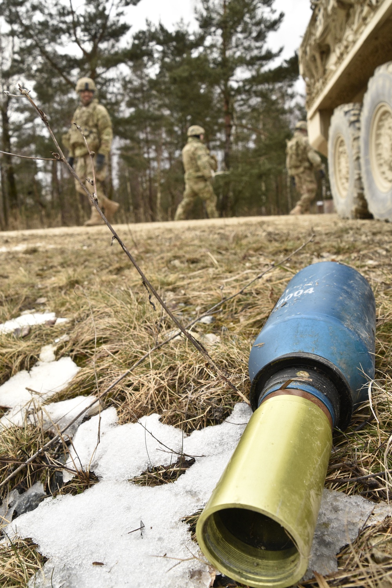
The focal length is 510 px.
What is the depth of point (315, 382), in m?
1.433
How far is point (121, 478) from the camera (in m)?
1.549
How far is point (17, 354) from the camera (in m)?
2.067
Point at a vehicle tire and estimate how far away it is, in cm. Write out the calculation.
Pixel: (345, 162)
Edge pixels: (342, 104), (349, 217)
Size in the image = √((349 - 342)² + (217 - 104)²) = 113 px
Physical size ≈ 102.5 cm
Distance from the camera = focal length × physical size / size in the image = 510 × 102.5 / 113 = 462.6 cm
